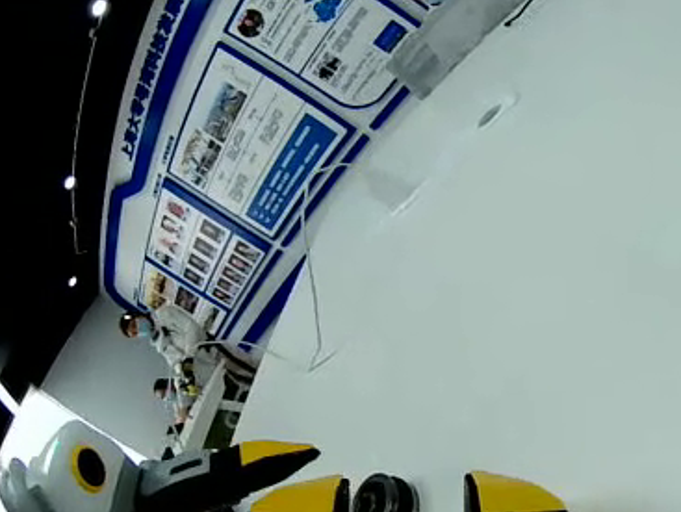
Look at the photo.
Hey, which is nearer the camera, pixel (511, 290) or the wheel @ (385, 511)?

The wheel @ (385, 511)

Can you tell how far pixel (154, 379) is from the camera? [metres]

About 3.807 m

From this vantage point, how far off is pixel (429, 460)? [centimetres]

About 19.3 cm

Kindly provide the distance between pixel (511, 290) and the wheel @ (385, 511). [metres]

About 0.147 m

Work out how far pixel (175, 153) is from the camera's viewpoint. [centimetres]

About 269.6 cm

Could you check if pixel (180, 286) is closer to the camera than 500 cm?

Yes

